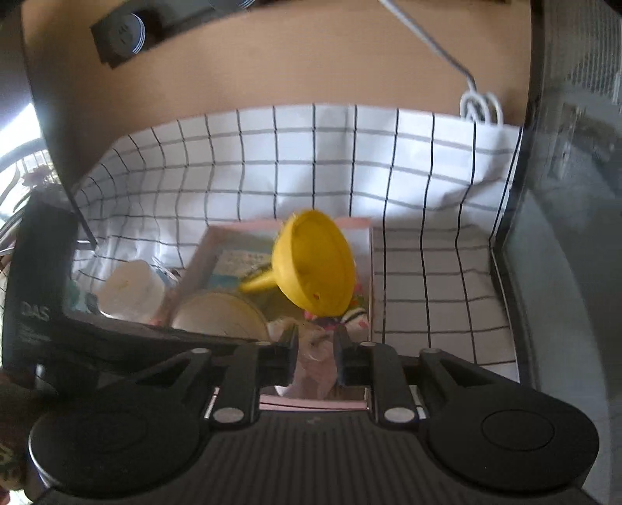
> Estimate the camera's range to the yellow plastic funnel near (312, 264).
Roughly 232 millimeters.
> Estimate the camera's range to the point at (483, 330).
Roughly 247 millimeters.
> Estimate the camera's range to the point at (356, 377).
Roughly 88 millimeters.
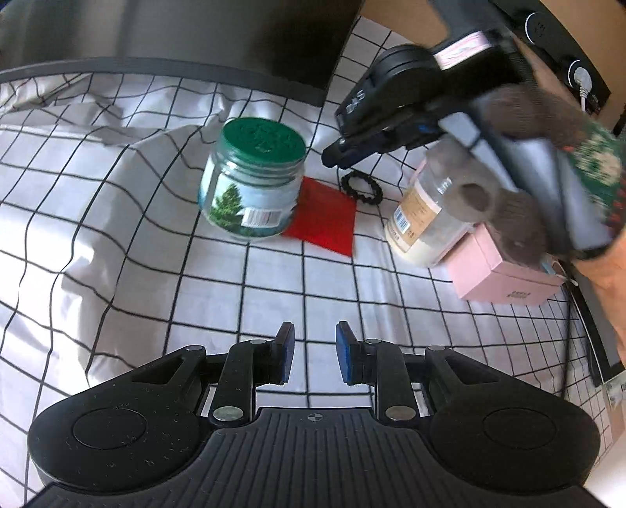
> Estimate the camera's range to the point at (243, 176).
Roughly 185 millimeters.
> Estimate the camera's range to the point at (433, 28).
Roughly 281 millimeters.
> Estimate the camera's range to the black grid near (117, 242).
Roughly 169 millimeters.
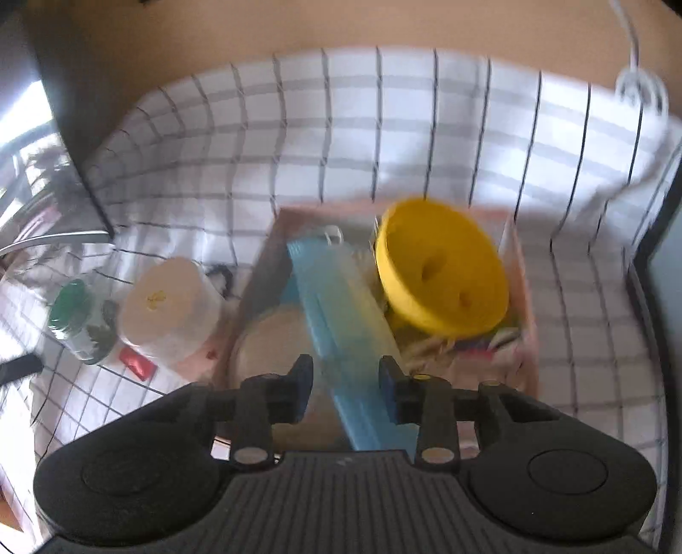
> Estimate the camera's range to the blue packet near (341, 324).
Roughly 169 millimeters.
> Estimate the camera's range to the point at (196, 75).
Roughly 260 millimeters.
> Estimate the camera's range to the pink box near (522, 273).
Roughly 185 millimeters.
